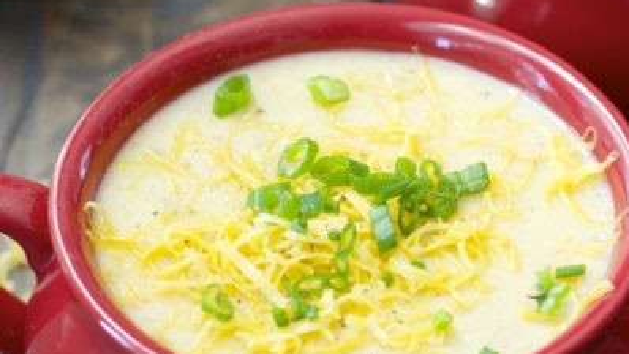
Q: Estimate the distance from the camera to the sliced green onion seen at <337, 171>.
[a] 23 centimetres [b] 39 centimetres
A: [b]
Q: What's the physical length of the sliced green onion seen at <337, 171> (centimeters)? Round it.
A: 1 centimetre
